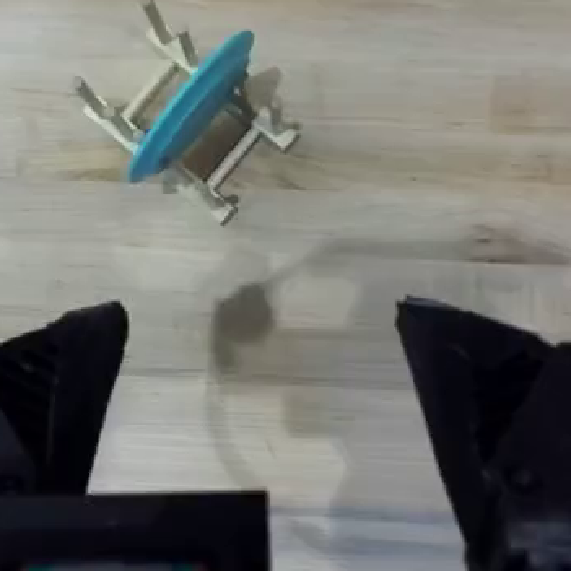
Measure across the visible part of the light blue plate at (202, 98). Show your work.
Real size ≈ 10.5 cm
Edges: (134, 181), (253, 35)
Size in the image = √((253 − 134)² + (181 − 35)²) = 188 px
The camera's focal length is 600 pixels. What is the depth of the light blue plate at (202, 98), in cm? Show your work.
Distance from the camera = focal length × real size ÷ size in the image = 600 × 10.5 ÷ 188 = 33.5 cm
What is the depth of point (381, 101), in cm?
41.9
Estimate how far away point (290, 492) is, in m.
0.406
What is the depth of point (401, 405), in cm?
40.6
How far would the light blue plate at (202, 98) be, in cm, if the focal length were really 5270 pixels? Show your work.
Distance from the camera = focal length × real size ÷ size in the image = 5270 × 10.5 ÷ 188 = 294.3 cm
